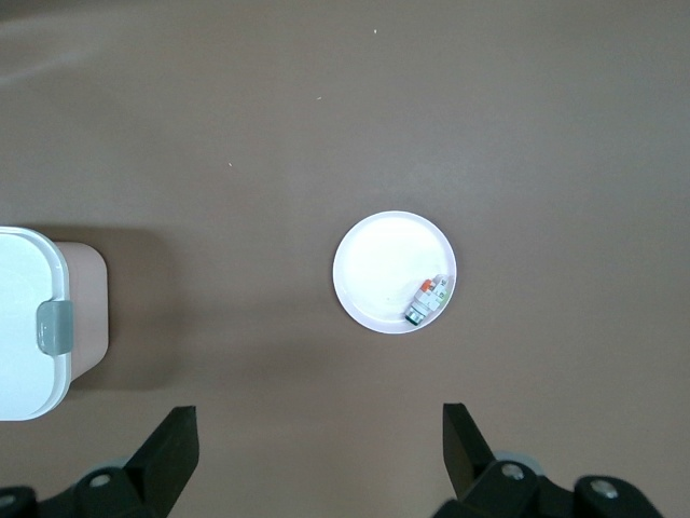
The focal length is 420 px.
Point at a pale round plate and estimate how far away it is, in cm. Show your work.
Pixel: (394, 250)
Edges: (333, 272), (456, 272)
Size in pixels = 456 - 333 = 123 px
True size ≈ 18.5 cm
Depth = focal length × true size / size in pixels = 420 × 18.5 / 123 = 63.2 cm
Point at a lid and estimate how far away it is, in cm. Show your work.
Pixel: (37, 329)
Edges: (36, 232), (36, 417)
Size in pixels = 417 - 232 = 185 px
True size ≈ 22.7 cm
Depth = focal length × true size / size in pixels = 420 × 22.7 / 185 = 51.5 cm
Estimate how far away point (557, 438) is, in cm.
65.6
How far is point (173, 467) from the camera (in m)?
0.128
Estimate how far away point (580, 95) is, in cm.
61.8
